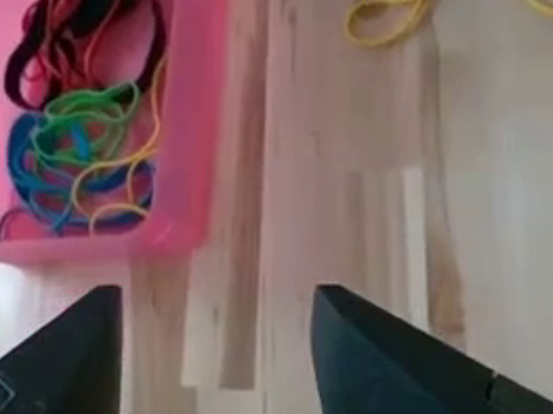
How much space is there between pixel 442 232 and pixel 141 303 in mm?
175

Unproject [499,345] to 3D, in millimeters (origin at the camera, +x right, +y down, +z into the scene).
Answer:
(97, 62, 320)

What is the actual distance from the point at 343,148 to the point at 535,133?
93 millimetres

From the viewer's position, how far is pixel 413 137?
0.368 meters

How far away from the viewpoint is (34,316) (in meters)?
0.433

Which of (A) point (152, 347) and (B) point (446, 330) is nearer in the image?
(B) point (446, 330)

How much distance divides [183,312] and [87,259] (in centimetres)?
8.2

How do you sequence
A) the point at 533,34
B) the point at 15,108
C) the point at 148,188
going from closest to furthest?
the point at 533,34
the point at 148,188
the point at 15,108

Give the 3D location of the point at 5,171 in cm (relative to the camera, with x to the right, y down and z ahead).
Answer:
(-20.1, -2.7, 48.2)

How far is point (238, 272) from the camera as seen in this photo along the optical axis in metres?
0.384

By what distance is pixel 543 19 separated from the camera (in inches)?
14.21

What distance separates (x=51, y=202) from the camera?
0.448 metres

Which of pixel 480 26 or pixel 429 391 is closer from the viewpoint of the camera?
pixel 429 391

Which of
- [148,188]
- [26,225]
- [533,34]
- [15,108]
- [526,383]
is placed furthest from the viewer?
[15,108]

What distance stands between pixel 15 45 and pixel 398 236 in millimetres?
332

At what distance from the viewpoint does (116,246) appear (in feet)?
1.236

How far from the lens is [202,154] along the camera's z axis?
39.7 centimetres

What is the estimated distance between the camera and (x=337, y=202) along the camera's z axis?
373mm

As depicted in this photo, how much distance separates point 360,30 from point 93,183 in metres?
0.190

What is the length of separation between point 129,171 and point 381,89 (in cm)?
16.1

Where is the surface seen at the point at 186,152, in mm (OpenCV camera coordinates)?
(-51, -30, 375)

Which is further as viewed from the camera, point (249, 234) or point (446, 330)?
point (249, 234)

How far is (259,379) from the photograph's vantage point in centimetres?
35.9
